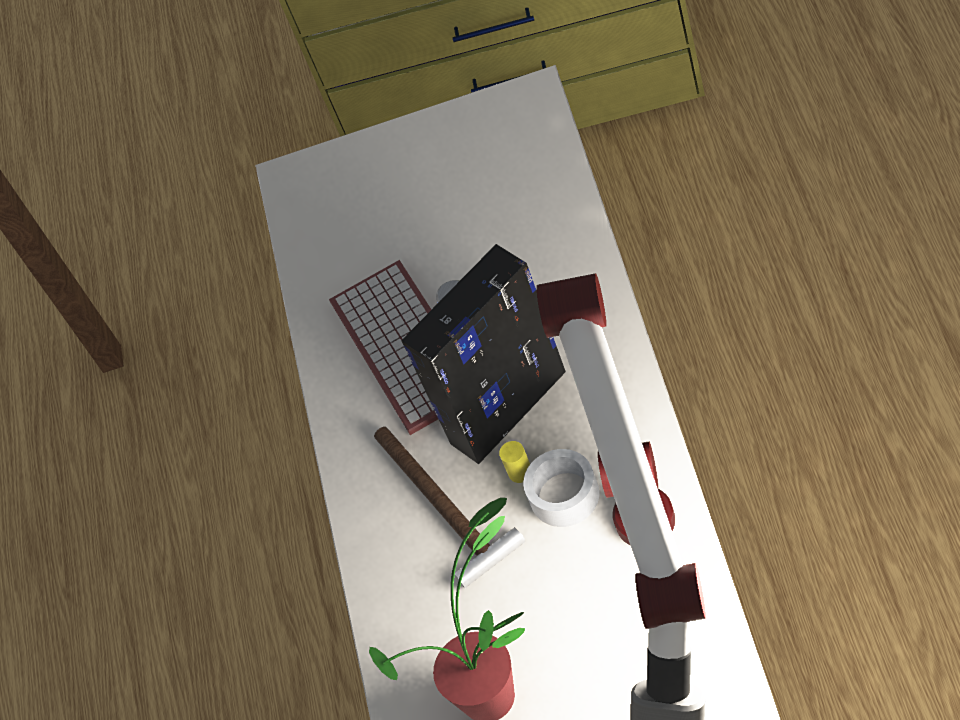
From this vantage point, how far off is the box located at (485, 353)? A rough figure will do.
2.8 metres.

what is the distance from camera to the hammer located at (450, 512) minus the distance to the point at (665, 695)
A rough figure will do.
0.5 metres.

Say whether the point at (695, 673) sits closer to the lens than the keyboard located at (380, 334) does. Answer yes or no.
Yes.

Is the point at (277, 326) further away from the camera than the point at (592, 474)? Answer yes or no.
Yes.

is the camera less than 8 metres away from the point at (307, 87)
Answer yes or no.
Yes.

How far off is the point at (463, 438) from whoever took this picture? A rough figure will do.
2.9 metres.

